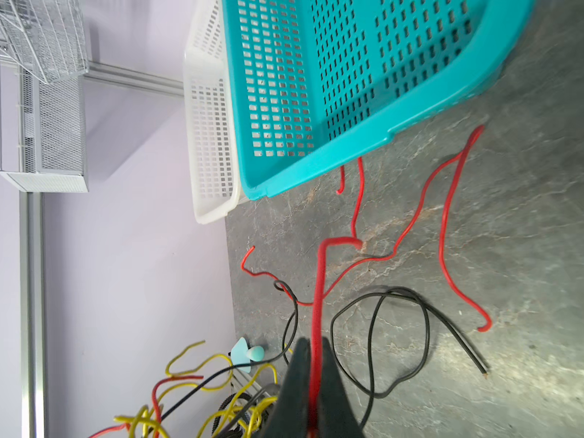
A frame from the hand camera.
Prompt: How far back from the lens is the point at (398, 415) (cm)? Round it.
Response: 25

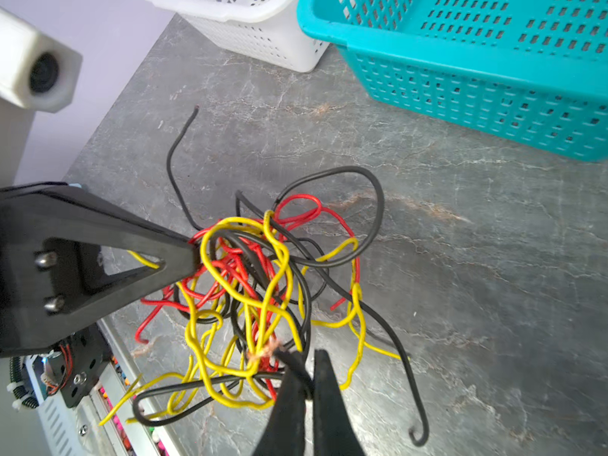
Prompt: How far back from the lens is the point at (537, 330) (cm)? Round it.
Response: 17

